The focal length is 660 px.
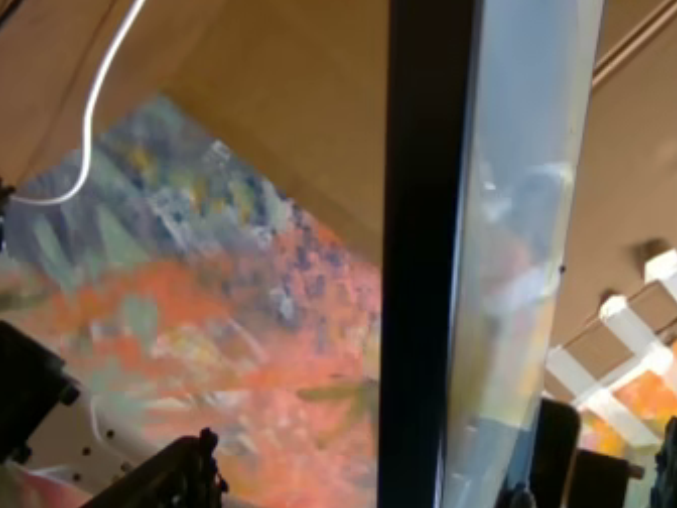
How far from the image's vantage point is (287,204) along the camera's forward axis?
1.066 metres

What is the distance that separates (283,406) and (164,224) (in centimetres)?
43.2

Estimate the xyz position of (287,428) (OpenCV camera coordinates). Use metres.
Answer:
(-0.099, 0.350, 1.346)

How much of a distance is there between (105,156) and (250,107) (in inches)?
10.51

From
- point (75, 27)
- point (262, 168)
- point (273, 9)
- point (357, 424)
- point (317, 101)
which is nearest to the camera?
point (75, 27)

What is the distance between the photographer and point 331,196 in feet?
3.357

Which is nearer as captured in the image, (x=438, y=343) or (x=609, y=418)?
(x=438, y=343)

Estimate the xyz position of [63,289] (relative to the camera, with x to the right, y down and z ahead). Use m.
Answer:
(-0.491, 0.063, 1.247)

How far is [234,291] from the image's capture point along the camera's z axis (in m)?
1.181

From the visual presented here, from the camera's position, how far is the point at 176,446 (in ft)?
0.298

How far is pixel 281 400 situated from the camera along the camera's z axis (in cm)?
130.4

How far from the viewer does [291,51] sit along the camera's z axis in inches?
36.04

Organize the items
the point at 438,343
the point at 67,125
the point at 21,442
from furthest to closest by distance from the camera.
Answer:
the point at 67,125, the point at 21,442, the point at 438,343

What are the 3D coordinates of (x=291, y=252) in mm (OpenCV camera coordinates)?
(-76, -2, 1116)

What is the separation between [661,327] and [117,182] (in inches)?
36.25

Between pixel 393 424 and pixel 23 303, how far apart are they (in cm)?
134.3

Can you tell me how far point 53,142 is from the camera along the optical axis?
0.680m

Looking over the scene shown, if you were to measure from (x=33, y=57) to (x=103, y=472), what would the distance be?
0.958 feet

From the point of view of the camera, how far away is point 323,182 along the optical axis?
3.324ft

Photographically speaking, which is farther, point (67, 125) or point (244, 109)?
point (244, 109)

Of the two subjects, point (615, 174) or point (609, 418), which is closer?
point (615, 174)

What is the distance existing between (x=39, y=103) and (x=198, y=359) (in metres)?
0.792

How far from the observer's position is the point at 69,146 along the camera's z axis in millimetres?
744
